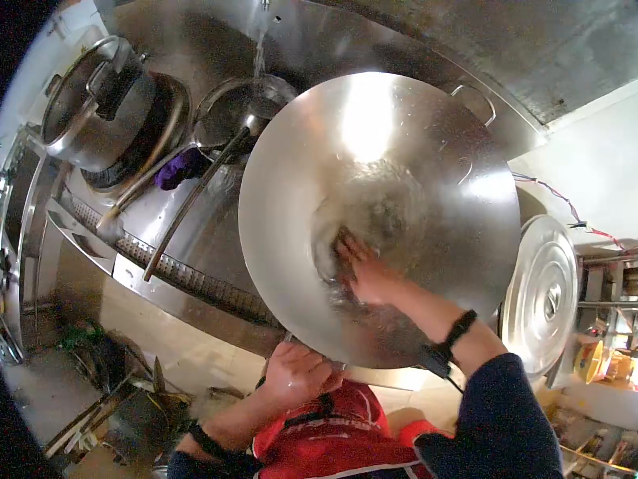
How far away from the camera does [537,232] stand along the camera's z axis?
554 mm

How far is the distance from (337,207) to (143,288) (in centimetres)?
55.4

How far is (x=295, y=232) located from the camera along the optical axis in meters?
0.474

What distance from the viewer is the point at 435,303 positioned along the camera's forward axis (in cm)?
43.1

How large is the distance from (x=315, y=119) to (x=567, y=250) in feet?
3.345

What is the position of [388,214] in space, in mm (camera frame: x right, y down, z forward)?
(165, -60, 567)

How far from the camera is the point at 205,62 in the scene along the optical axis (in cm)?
62.7

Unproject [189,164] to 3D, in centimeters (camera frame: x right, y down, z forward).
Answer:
(-34.9, -19.6, 56.3)

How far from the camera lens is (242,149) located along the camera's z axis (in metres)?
0.565

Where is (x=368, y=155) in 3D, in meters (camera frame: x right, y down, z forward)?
(0.117, -0.206, 0.564)

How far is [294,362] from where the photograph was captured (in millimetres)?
319

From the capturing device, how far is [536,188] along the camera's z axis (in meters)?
0.603

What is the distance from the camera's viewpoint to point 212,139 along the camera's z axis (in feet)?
1.849

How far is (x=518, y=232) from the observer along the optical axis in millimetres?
424

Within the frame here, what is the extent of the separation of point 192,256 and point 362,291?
0.438 metres
